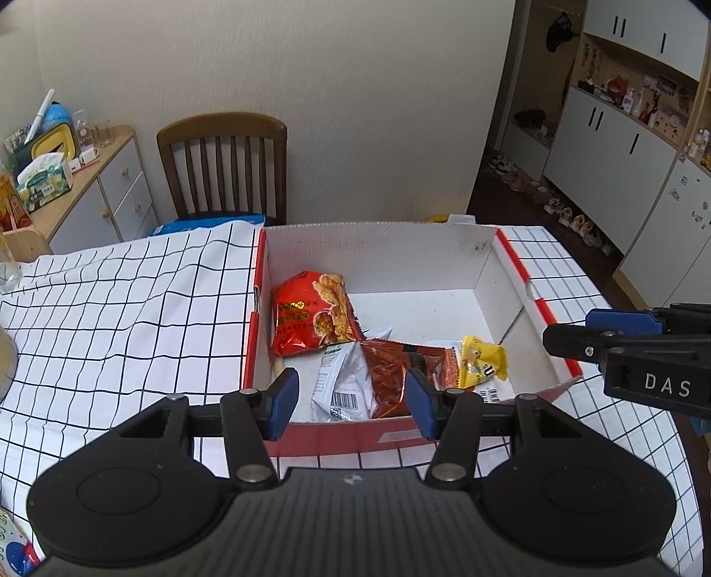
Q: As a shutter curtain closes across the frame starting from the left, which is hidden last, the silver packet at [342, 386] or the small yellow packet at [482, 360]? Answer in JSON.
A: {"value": "the small yellow packet"}
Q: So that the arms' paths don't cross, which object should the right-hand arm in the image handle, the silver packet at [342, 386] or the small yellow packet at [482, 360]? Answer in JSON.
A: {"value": "the small yellow packet"}
